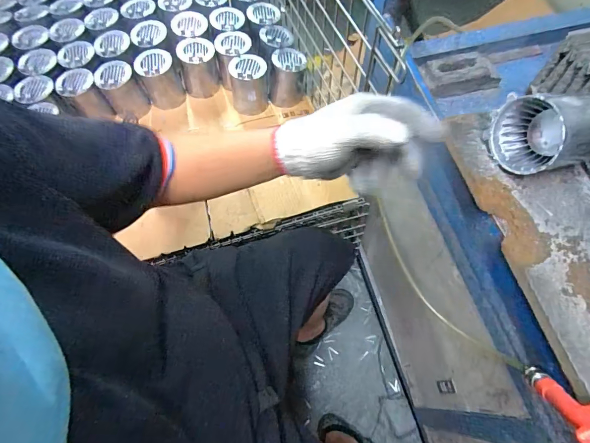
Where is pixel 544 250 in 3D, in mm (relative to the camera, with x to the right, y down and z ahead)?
(293, 35, 419)

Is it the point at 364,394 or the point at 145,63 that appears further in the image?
the point at 364,394

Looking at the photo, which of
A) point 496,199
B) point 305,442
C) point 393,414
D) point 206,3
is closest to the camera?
point 496,199

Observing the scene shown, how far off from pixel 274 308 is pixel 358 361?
0.640 metres

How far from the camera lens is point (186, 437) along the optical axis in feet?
1.116

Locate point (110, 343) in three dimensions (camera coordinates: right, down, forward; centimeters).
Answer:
(-15.1, 10.0, 29.3)

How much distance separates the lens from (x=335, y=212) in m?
0.864

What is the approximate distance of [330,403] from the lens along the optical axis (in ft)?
3.608

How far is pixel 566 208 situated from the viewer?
45.5cm

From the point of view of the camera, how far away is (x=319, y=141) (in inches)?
14.56

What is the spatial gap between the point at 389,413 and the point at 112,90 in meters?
1.161

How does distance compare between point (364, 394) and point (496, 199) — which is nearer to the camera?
point (496, 199)

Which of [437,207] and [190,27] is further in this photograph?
[190,27]

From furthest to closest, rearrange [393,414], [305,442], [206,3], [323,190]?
[393,414] > [206,3] > [323,190] > [305,442]

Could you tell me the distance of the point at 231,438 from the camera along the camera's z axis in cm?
39.5

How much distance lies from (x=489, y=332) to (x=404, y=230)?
300 millimetres

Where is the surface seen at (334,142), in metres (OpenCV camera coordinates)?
(0.040, -0.079, 0.358)

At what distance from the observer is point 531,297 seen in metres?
0.397

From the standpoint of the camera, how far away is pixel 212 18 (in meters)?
0.934

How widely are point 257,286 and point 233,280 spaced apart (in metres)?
0.103

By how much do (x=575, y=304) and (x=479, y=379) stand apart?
0.904 feet

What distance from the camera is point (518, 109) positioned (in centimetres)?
45.6

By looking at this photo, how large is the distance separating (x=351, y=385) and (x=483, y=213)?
84.4 centimetres
